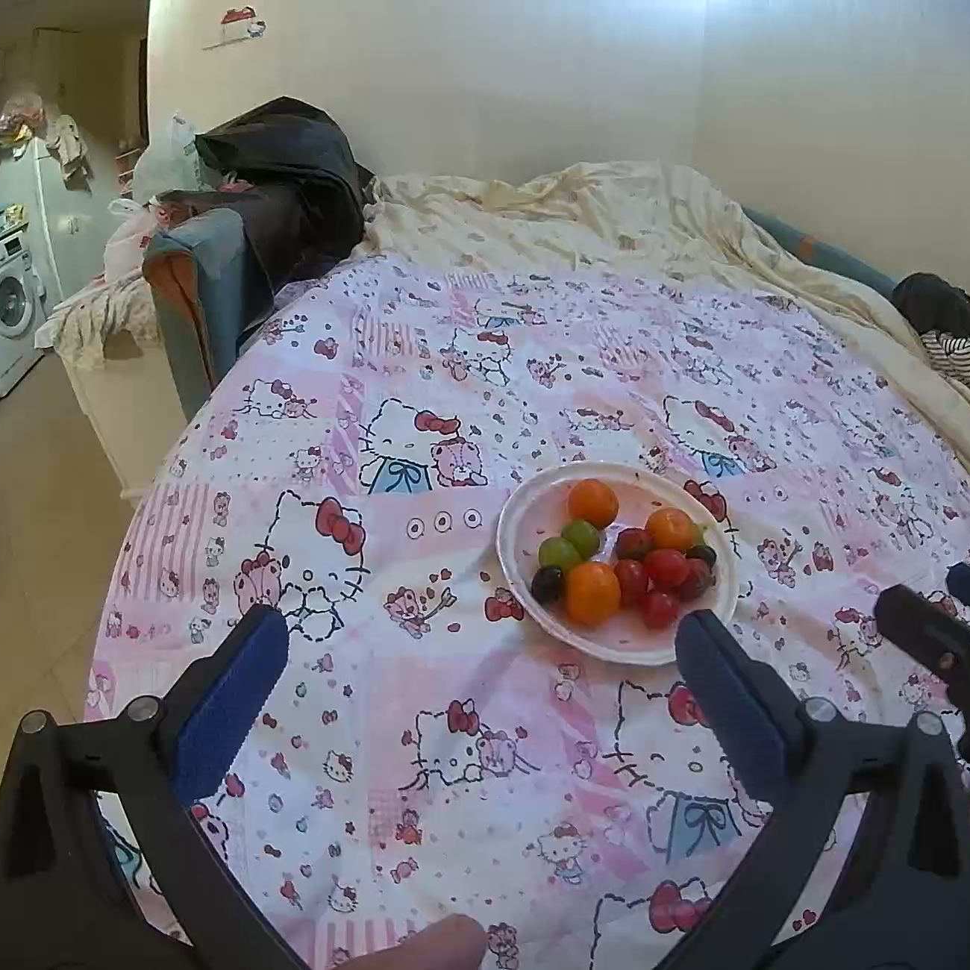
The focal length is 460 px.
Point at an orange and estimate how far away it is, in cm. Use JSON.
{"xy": [591, 500], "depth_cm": 36.1}
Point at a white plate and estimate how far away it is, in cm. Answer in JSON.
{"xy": [533, 513], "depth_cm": 37.2}
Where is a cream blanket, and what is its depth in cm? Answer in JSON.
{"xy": [616, 217], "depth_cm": 119.9}
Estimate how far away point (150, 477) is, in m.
0.78
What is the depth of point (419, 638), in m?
0.28
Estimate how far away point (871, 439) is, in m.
0.49
